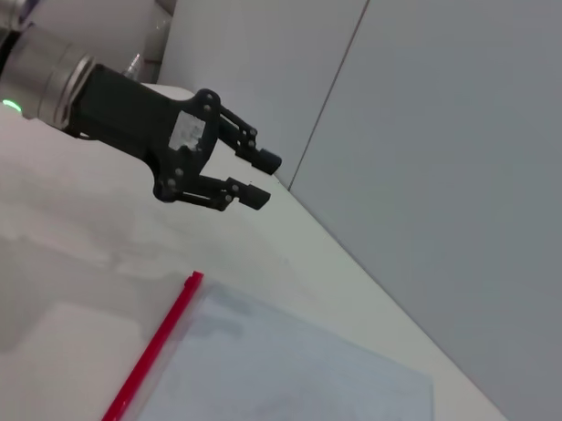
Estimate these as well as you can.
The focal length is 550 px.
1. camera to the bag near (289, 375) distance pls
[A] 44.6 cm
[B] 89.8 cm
A
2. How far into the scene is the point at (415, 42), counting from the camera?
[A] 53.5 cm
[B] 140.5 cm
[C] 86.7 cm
A
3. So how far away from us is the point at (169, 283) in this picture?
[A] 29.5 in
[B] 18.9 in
B
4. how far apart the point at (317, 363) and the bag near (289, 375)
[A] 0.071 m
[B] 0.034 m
B
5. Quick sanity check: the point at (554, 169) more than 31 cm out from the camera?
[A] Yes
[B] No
A
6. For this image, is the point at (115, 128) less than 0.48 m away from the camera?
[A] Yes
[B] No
A
